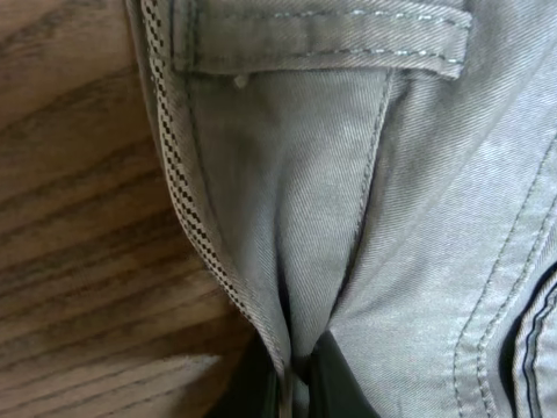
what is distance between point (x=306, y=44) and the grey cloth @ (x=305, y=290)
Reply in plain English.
Best guess: 5.6 centimeters.

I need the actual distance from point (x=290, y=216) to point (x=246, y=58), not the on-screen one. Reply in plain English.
About 3.6 centimeters.

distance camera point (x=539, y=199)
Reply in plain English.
About 10.3 centimeters.

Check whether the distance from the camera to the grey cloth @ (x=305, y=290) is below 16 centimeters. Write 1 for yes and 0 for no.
1

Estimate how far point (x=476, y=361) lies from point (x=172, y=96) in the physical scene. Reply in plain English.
I get 11.4 centimeters.

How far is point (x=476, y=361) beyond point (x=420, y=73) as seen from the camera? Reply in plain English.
Around 2.6 centimeters, I think.

